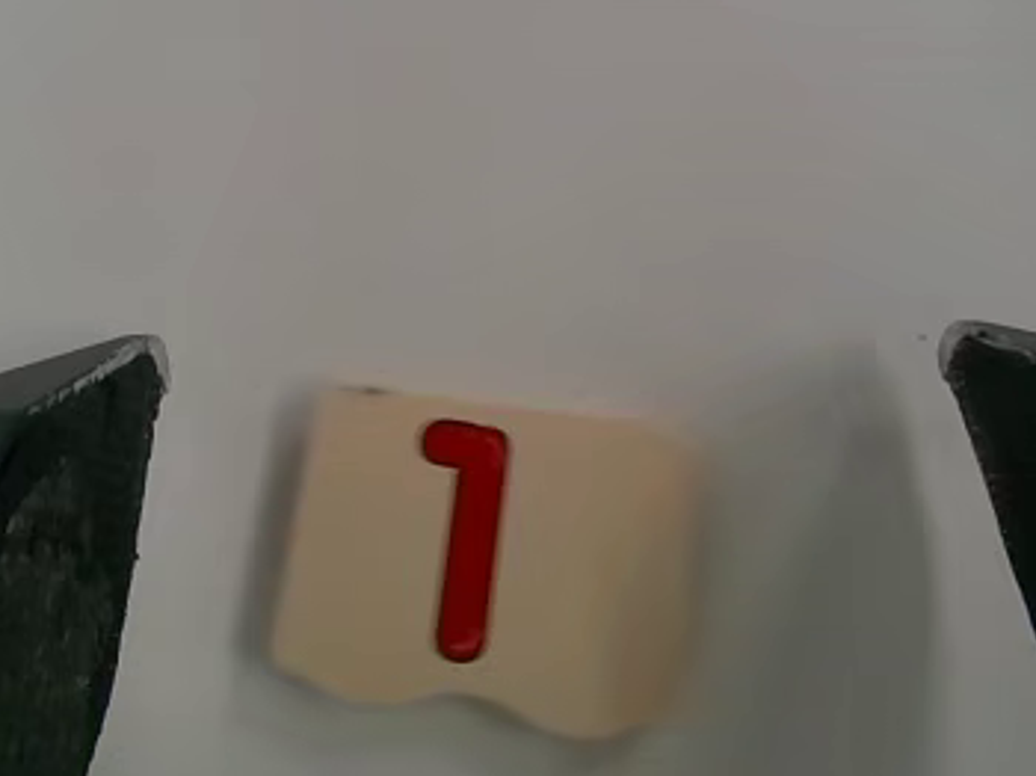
- The tile — how wide is it in reality? Tell me briefly.
- Probably around 0.026 m.
- The tile is how far from the camera? Tell me briefly.
- Approximately 0.105 m.
